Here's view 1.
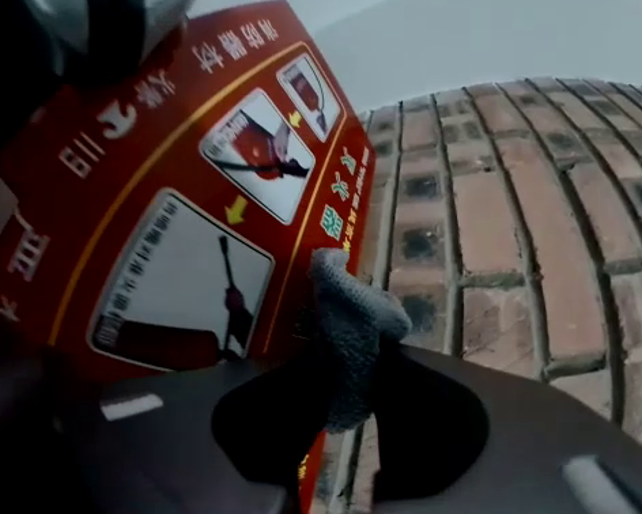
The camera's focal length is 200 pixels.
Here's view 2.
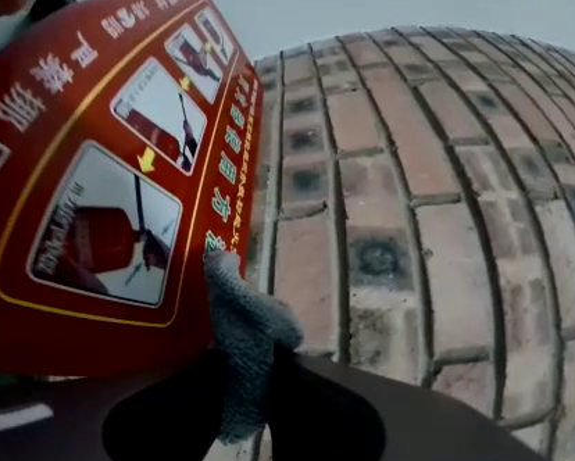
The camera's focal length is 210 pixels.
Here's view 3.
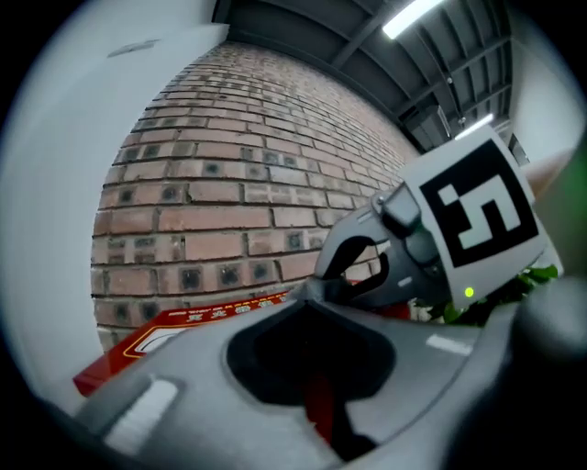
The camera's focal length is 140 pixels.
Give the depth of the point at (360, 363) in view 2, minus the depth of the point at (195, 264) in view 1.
5.2 centimeters
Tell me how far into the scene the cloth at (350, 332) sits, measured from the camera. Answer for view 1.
Approximately 8.8 centimeters
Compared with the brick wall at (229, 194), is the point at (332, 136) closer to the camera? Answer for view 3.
No
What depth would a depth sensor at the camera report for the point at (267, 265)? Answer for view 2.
Approximately 18.2 centimeters
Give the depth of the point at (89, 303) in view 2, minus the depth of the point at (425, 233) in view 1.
-11.3 centimeters
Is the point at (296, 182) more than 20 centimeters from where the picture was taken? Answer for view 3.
Yes
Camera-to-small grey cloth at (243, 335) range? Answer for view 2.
Approximately 8.4 centimeters
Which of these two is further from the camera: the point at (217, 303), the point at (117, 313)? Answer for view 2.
The point at (217, 303)
